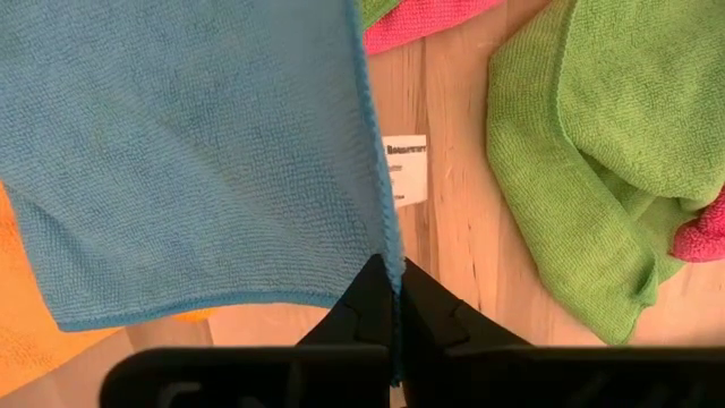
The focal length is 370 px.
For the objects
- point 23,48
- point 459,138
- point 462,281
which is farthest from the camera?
point 462,281

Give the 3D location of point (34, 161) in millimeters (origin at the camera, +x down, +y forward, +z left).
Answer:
(-20, 163, 146)

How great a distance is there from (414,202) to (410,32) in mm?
91

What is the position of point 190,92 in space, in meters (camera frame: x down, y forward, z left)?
(-0.051, 0.164, 0.076)

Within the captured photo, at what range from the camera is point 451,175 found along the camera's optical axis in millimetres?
216

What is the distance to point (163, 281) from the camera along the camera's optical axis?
0.588 feet

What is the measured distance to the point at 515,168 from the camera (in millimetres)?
207

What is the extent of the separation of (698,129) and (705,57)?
1.60 inches

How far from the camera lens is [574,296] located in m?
0.238

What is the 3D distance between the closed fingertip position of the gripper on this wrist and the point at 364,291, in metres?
0.032

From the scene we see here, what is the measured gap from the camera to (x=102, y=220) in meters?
0.171

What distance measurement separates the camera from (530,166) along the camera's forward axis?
0.206m

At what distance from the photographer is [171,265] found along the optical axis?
0.178m

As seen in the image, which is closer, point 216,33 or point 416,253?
point 216,33

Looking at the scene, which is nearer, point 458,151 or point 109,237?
point 109,237

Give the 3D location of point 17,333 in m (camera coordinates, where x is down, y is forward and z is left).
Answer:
(0.065, 0.188, 0.176)

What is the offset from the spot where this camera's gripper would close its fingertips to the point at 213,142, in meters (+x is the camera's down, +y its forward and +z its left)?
(-0.048, 0.056, 0.076)

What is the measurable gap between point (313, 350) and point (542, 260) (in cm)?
22.8

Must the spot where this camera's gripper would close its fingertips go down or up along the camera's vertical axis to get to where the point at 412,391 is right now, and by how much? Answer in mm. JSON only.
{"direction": "down", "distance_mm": 22}

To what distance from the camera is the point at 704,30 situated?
20.4 centimetres

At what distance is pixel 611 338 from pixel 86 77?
1.123 ft

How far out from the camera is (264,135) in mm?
154

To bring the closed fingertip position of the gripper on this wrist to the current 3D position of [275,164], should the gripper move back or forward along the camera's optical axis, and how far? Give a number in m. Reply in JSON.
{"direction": "forward", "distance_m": 0.043}

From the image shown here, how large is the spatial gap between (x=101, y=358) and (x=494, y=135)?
259mm

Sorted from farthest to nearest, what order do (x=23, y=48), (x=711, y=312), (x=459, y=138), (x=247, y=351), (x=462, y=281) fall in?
1. (x=711, y=312)
2. (x=462, y=281)
3. (x=459, y=138)
4. (x=23, y=48)
5. (x=247, y=351)

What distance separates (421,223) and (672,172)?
14.0 centimetres
